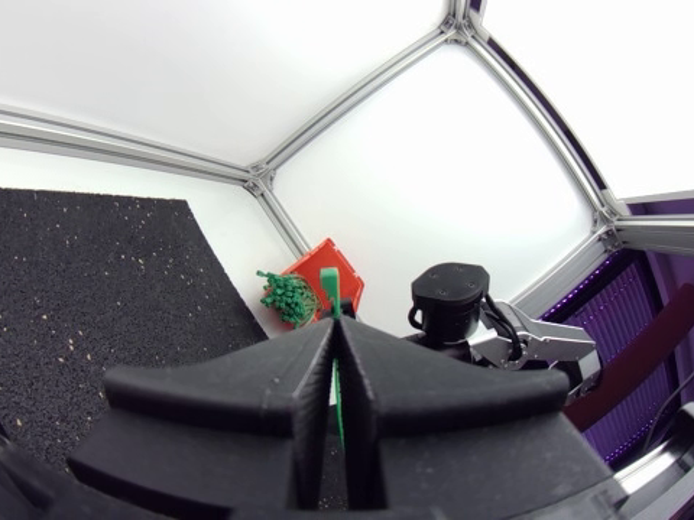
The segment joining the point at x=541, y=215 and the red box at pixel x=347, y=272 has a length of 537mm.
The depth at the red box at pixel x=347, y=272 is 765mm.
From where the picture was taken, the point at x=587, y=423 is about 1725mm away.
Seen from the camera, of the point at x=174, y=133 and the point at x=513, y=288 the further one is the point at x=513, y=288.
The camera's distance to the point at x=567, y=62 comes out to 490mm.
